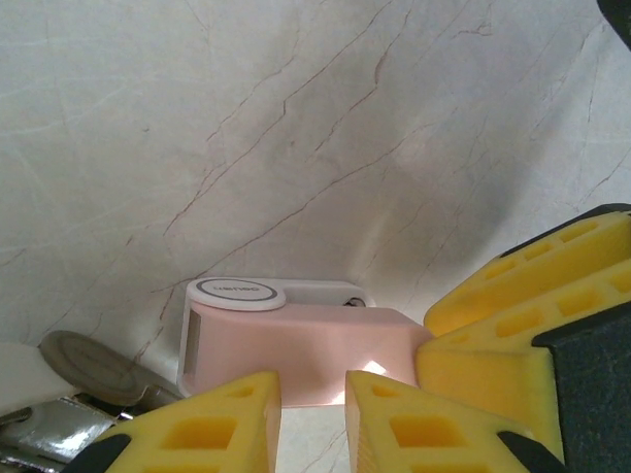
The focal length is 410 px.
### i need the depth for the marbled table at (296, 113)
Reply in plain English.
Maybe 0.122 metres.

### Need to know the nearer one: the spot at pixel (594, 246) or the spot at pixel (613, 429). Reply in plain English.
The spot at pixel (613, 429) is the nearer one.

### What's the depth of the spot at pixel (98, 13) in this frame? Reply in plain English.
About 0.095 metres.

